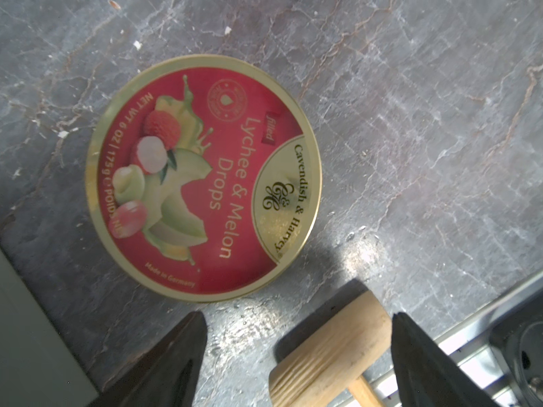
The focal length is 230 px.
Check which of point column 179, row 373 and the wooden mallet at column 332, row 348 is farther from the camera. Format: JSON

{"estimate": "wooden mallet at column 332, row 348"}

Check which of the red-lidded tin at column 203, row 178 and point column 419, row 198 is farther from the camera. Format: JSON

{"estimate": "point column 419, row 198"}

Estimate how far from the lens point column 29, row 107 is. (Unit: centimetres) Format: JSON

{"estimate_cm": 14.5}

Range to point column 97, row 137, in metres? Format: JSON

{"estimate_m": 0.102}

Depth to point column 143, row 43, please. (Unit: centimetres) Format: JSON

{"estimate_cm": 14.0}

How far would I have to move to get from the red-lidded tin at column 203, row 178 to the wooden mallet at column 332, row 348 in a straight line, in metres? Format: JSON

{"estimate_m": 0.101}

